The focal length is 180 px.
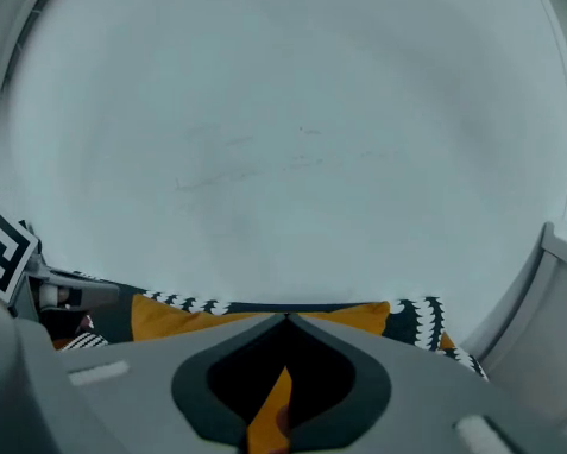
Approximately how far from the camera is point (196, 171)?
327 mm

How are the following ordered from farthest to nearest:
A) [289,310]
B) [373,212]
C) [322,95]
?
[289,310] > [373,212] > [322,95]

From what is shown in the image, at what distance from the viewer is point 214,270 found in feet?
1.298

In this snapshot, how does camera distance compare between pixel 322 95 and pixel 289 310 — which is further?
pixel 289 310

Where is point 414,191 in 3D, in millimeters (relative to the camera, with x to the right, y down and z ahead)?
(227, -62, 269)

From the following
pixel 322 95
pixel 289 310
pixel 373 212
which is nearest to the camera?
pixel 322 95

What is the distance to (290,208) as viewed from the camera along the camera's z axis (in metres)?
0.319

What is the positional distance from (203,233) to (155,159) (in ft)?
0.649

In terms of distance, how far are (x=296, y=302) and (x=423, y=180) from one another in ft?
1.152

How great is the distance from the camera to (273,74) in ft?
0.814

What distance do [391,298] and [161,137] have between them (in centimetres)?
60.2

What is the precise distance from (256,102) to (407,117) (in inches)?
9.90

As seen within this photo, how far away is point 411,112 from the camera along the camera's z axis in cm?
22.9

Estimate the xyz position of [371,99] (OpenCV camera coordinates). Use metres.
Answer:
(0.139, -0.205, 0.236)

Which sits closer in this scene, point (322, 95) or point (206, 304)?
point (322, 95)

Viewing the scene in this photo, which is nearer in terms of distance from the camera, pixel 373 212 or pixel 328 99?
pixel 328 99

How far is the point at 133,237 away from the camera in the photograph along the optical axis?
0.421 meters

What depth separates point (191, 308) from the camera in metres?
0.402

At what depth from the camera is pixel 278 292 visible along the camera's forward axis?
0.382m

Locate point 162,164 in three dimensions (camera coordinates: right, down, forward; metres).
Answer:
(-0.260, -0.135, 0.335)

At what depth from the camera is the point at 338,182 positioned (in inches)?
11.42

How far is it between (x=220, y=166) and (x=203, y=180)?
4.5 cm

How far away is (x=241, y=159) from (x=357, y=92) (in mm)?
224
